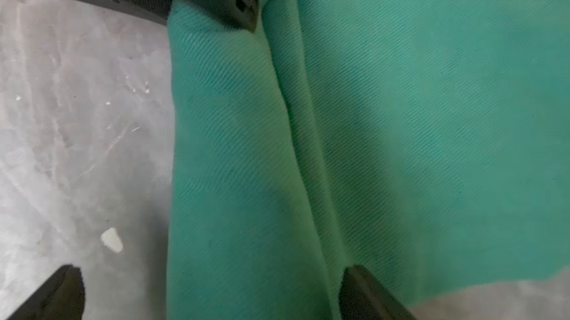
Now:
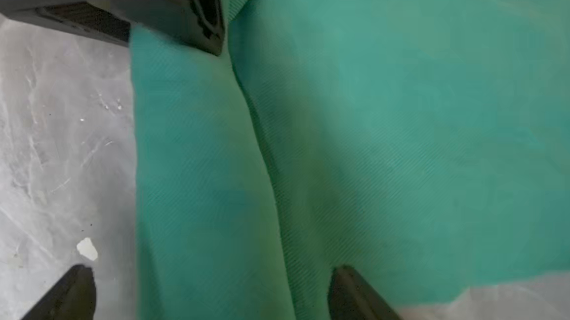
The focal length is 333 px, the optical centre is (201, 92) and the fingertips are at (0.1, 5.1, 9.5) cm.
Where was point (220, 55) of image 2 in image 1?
[255, 32]
